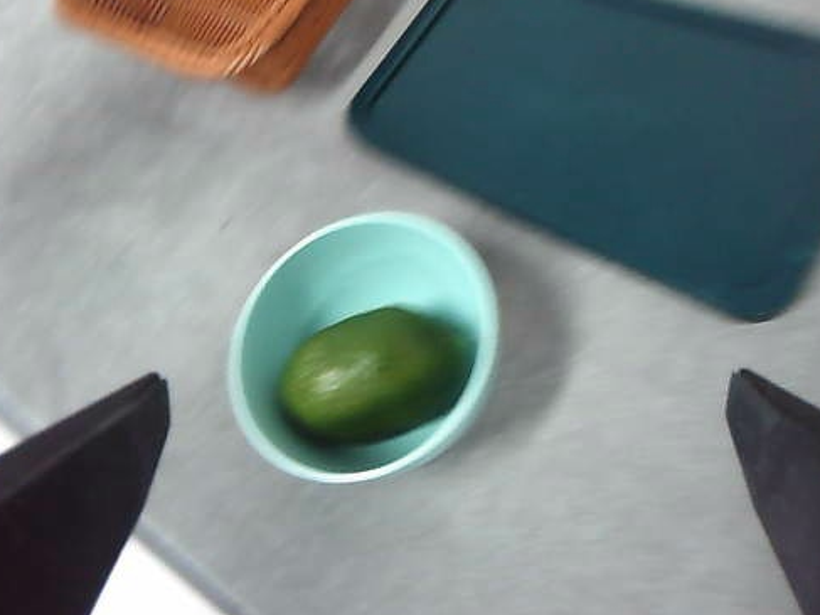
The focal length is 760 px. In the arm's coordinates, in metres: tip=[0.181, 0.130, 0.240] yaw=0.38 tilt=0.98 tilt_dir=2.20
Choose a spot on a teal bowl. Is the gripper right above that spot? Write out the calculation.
Teal bowl: at (372, 262)
Where the gripper would land: (637, 578)
Error right in the image: about -0.105 m
Error up in the image: about 0.139 m
Image right, in the arm's axes = (cos(yaw), sin(yaw)) = (cos(0.38), sin(0.38)) = (0.929, 0.371)
Image up, in the arm's axes = (-sin(yaw), cos(yaw)) = (-0.371, 0.929)
Move = error right * image right + error up * image up = -0.105 * (0.929, 0.371) + 0.139 * (-0.371, 0.929) = (-0.149, 0.090) m
New position = tip + move = (0.181, 0.130) + (-0.149, 0.090) = (0.032, 0.220) m
Length of the move = sqrt((-0.149)^2 + 0.090^2) = 0.174 m
Lined up (within 0.02 m)? 0.174 >= 0.02, so no
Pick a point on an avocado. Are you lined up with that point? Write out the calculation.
Avocado: at (384, 371)
Where the gripper would land: (637, 578)
Error right in the image: about -0.089 m
Error up in the image: about 0.076 m
Image right, in the arm's axes = (cos(yaw), sin(yaw)) = (cos(0.38), sin(0.38)) = (0.929, 0.371)
Image up, in the arm's axes = (-sin(yaw), cos(yaw)) = (-0.371, 0.929)
Move = error right * image right + error up * image up = -0.089 * (0.929, 0.371) + 0.076 * (-0.371, 0.929) = (-0.111, 0.038) m
New position = tip + move = (0.181, 0.130) + (-0.111, 0.038) = (0.070, 0.168) m
Length of the move = sqrt((-0.111)^2 + 0.038^2) = 0.117 m
Lined up (within 0.02 m)? 0.117 >= 0.02, so no
